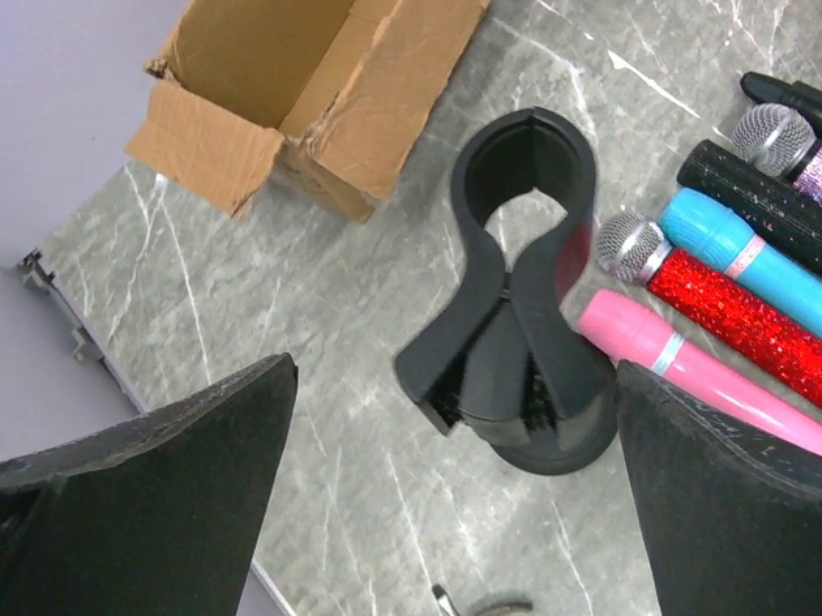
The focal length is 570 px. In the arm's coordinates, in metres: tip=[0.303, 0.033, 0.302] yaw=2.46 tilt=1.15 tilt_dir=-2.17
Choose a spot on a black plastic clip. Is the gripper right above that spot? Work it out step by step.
Black plastic clip: pixel (500, 371)
Spot straight below the gripper: (454, 372)
Error right in the picture ≈ 0.013 m
Error up in the picture ≈ 0.000 m
Picture right, in the arm's axes = (cos(yaw), sin(yaw)) = (cos(2.46), sin(2.46)) = (-0.777, 0.630)
Picture up, in the arm's axes = (-sin(yaw), cos(yaw)) = (-0.630, -0.777)
Move = error right × picture right + error up × picture up = 0.013 × (-0.777, 0.630) + 0.000 × (-0.630, -0.777) = (-0.010, 0.008) m
New position = tip + move = (0.303, 0.033) + (-0.010, 0.008) = (0.293, 0.041) m
Distance to move = √((-0.010)² + 0.008²) = 0.013 m
Lined up (within 0.02 m)? 0.013 < 0.02, so yes
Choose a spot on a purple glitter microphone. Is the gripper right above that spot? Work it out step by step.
Purple glitter microphone: pixel (780, 146)
Spot straight below the gripper: (454, 372)
Error right in the picture ≈ 0.179 m
Error up in the picture ≈ 0.195 m
Picture right, in the arm's axes = (cos(yaw), sin(yaw)) = (cos(2.46), sin(2.46)) = (-0.777, 0.630)
Picture up, in the arm's axes = (-sin(yaw), cos(yaw)) = (-0.630, -0.777)
Move = error right × picture right + error up × picture up = 0.179 × (-0.777, 0.630) + 0.195 × (-0.630, -0.777) = (-0.262, -0.039) m
New position = tip + move = (0.303, 0.033) + (-0.262, -0.039) = (0.041, -0.006) m
Distance to move = √((-0.262)² + (-0.039)²) = 0.265 m
Lined up (within 0.02 m)? 0.265 ≥ 0.02, so no
